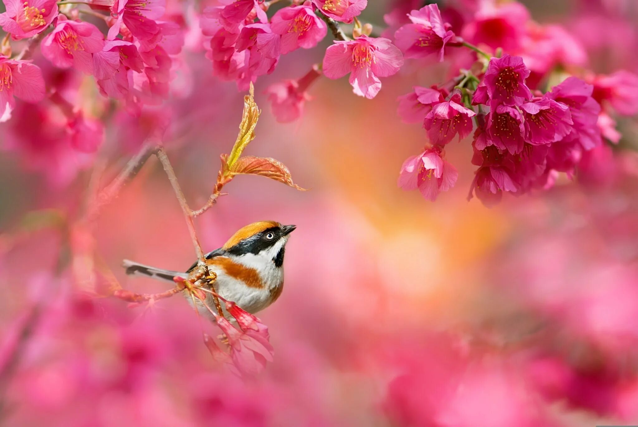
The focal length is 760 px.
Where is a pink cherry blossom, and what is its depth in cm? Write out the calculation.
Location: (363, 62)
Edges: (323, 63), (402, 62)
Span in pixels = √((402 − 323)² + (63 − 62)²) = 79 px
Actual span ≈ 4.2 cm
Distance from the camera = focal length × actual span / span in pixels = 760 × 4.2 / 79 = 40.4 cm
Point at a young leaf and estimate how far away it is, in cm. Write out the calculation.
Location: (245, 126)
Edges: (231, 166), (252, 83)
Span in pixels = √((252 − 231)² + (166 − 83)²) = 86 px
Actual span ≈ 4.3 cm
Distance from the camera = focal length × actual span / span in pixels = 760 × 4.3 / 86 = 38.0 cm
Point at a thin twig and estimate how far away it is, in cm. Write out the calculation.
Location: (182, 201)
Edges: (160, 147), (203, 262)
Span in pixels = √((203 − 160)² + (262 − 147)²) = 123 px
Actual span ≈ 6.0 cm
Distance from the camera = focal length × actual span / span in pixels = 760 × 6.0 / 123 = 37.1 cm
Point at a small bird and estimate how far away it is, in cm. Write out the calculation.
Location: (238, 267)
Edges: (126, 273), (282, 259)
Span in pixels = √((282 − 126)² + (273 − 259)²) = 157 px
Actual span ≈ 8.5 cm
Distance from the camera = focal length × actual span / span in pixels = 760 × 8.5 / 157 = 41.1 cm
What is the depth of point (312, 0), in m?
0.395
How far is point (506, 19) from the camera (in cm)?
55.2
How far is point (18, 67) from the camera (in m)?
0.409
